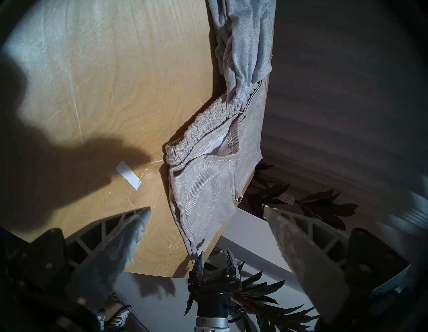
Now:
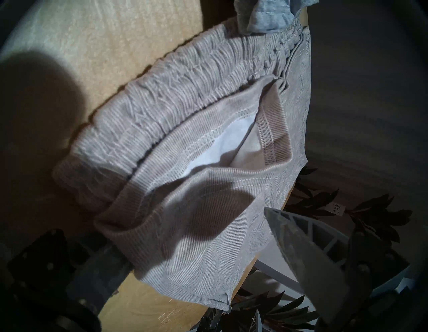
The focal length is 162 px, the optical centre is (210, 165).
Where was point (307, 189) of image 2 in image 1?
[265, 181]
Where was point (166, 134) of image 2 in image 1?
[197, 141]
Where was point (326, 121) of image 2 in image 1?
[282, 127]
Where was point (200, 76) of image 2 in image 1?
[209, 121]
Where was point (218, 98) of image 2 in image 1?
[214, 129]
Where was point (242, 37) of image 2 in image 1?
[228, 102]
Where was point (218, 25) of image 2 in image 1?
[218, 98]
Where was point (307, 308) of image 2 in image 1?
[265, 283]
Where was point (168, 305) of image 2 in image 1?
[175, 237]
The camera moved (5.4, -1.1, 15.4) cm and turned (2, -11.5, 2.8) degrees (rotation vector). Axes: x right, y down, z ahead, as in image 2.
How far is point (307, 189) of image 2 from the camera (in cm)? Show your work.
Match in image 1: (265, 181)
Lens distortion: small
Without the rotation = (265, 181) rotated by (-2, 11.5, -2.8) degrees = (306, 185)
Shift in y = 185 - 189 = -4 px, too small to triangulate
Depth: about 110.7 cm
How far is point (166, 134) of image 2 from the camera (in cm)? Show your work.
Match in image 1: (197, 141)
Lens distortion: small
Without the rotation = (197, 141) rotated by (-2, 11.5, -2.8) degrees = (229, 147)
Shift in x = 229 - 166 = 63 px
Pixels from centre = 229 - 210 = 19 px
Depth = (focal length * move right - pixels from centre * move ahead) / shift = (162 * 5.4 - 19 * 15.4) / 63 = (874.8 - 292.6) / 63 = 582.2 / 63 = 9.2 cm
